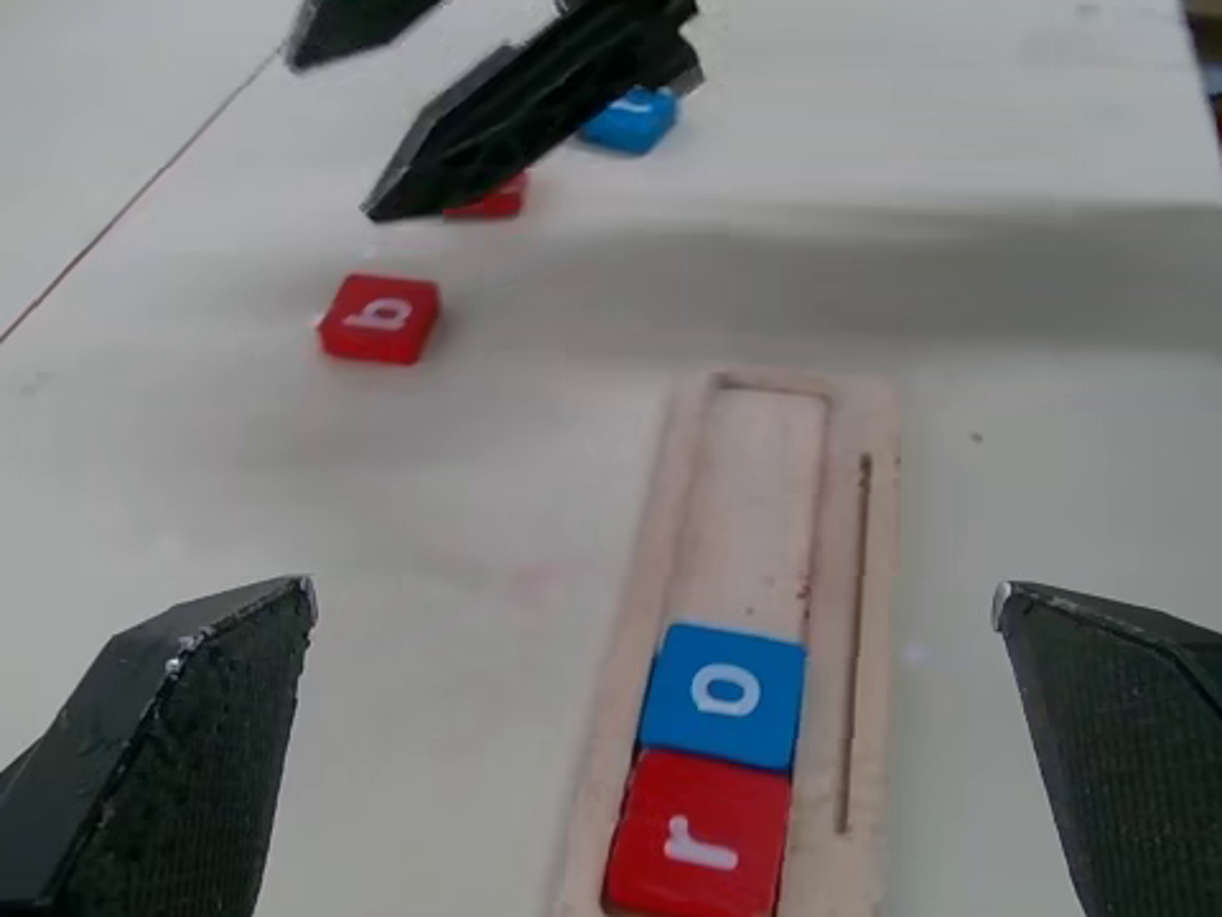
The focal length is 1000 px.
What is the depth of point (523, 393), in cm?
27.8
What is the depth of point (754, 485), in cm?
25.0
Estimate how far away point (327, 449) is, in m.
0.267
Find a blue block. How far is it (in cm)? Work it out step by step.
Location: (726, 689)
Endpoints: (650, 681), (800, 709)
Size in pixels = √((800 - 650)² + (709 - 681)²) = 153 px
Real size ≈ 3.1 cm
Distance = focal length × real size / size in pixels = 1000 × 3.1 / 153 = 20.3 cm
